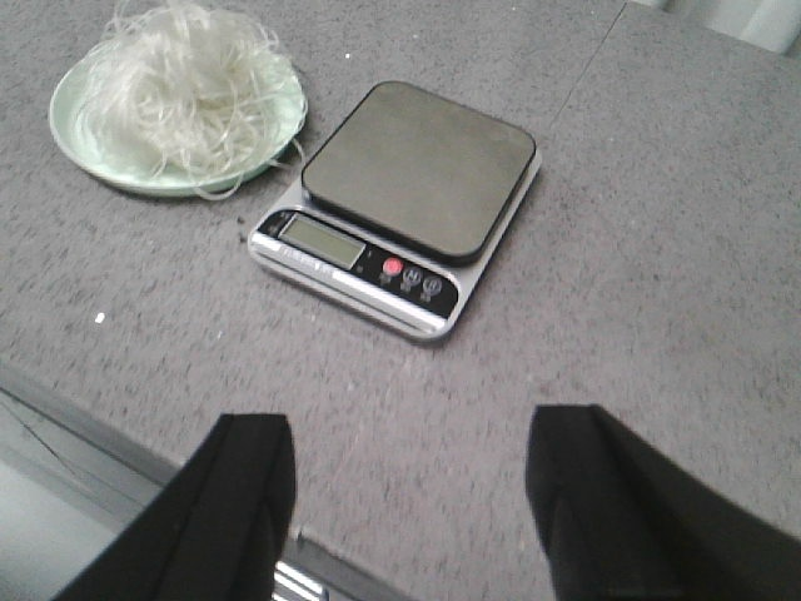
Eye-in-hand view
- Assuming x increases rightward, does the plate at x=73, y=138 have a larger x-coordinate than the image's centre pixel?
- no
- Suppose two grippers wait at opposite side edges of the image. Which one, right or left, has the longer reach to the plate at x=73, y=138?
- right
